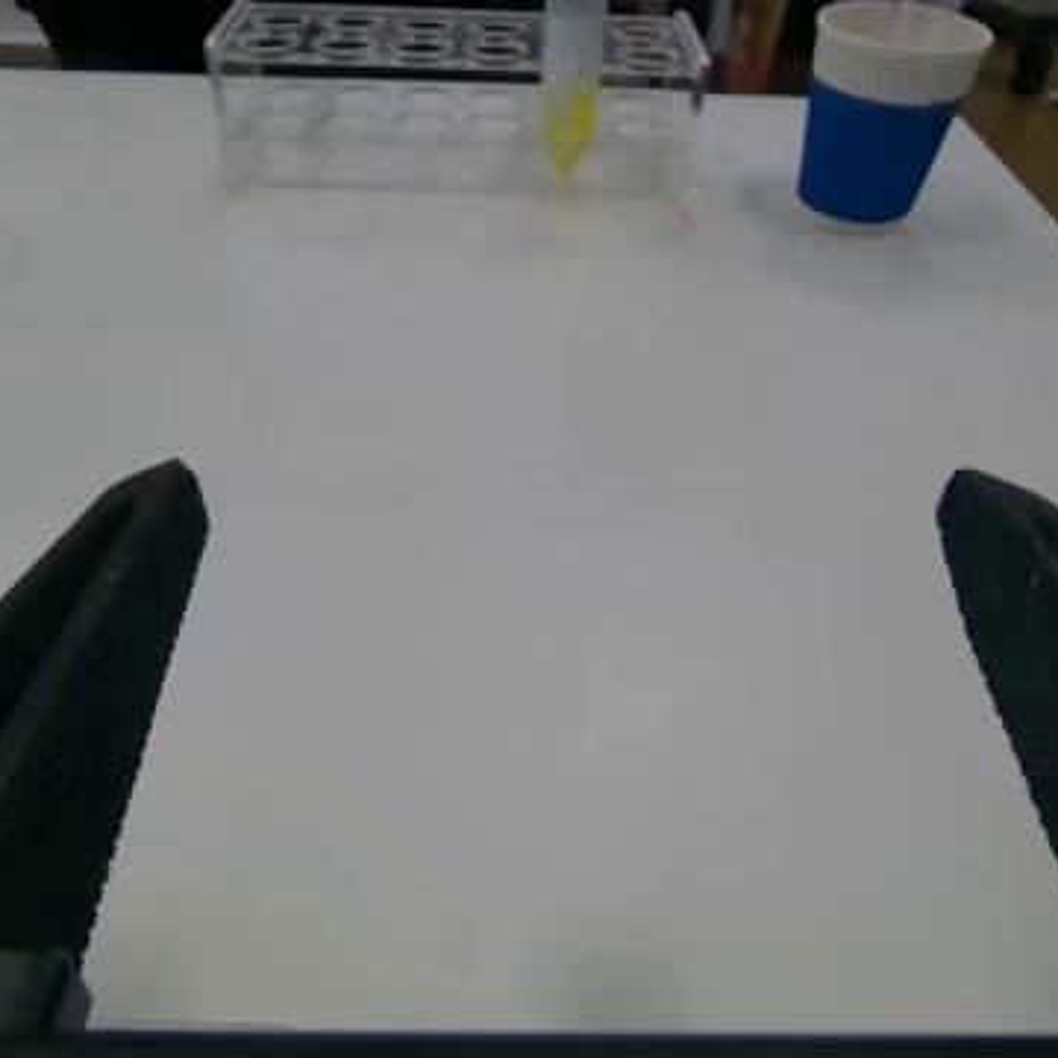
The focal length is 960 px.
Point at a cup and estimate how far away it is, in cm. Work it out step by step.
Pixel: (897, 48)
Opposite edges: (810, 105), (951, 121)
Apparent size = √((951 - 810)² + (121 - 105)²) = 142 px
True size ≈ 6.4 cm
Distance = focal length · true size / apparent size = 960 · 6.4 / 142 = 43.3 cm
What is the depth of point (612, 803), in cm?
24.9
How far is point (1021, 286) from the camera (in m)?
0.45
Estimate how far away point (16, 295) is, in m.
0.42
